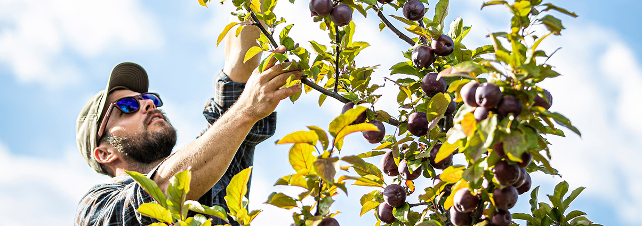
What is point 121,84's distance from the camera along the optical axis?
14.0ft

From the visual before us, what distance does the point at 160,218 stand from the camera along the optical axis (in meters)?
1.19

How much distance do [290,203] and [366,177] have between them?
0.74ft

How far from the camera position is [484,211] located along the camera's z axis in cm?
107

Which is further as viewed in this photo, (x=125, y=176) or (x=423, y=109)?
(x=125, y=176)

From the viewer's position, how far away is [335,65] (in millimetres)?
1498

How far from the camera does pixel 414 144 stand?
1.40 m

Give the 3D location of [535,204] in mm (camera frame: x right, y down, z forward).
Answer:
(553, 237, 1431)

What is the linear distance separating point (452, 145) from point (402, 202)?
32cm

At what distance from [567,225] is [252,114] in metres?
1.27

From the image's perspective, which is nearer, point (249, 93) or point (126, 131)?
point (249, 93)

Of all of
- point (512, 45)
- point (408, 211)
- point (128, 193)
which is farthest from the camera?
point (128, 193)

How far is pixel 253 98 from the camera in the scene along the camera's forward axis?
7.05ft

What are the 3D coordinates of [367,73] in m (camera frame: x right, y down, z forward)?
(0.13, -0.11, 1.52)

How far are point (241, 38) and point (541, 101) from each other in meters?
2.32

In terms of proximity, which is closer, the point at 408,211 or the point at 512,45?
the point at 512,45

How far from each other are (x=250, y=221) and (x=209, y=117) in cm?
225

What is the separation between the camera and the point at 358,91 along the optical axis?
1512 mm

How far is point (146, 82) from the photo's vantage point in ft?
14.8

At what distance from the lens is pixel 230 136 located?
95.9 inches

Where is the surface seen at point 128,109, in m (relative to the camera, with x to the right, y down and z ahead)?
(-1.29, -0.02, 3.83)

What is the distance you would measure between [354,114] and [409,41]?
591 millimetres

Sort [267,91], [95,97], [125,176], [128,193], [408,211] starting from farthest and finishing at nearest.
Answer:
1. [95,97]
2. [125,176]
3. [128,193]
4. [267,91]
5. [408,211]
